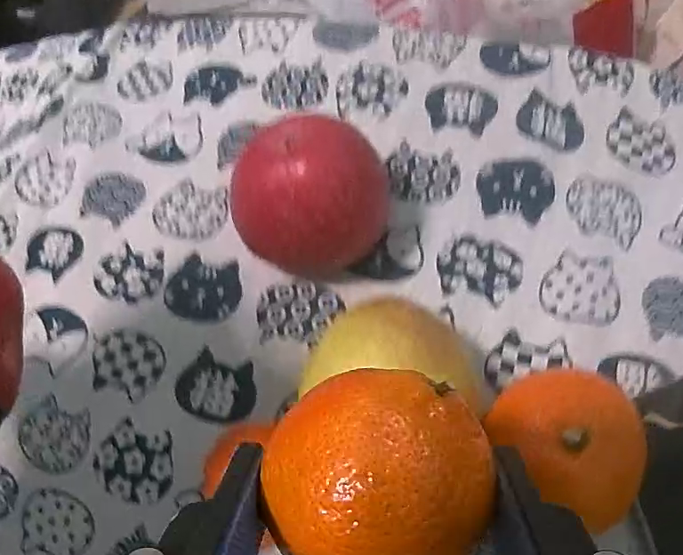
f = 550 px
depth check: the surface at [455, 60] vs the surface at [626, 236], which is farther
surface at [455, 60]
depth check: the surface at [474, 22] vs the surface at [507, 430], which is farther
surface at [474, 22]
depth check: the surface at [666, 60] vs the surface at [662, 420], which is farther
surface at [666, 60]
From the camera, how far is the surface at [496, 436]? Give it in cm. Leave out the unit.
17
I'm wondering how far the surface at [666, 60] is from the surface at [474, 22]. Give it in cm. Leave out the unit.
27
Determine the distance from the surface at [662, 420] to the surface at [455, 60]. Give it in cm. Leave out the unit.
22
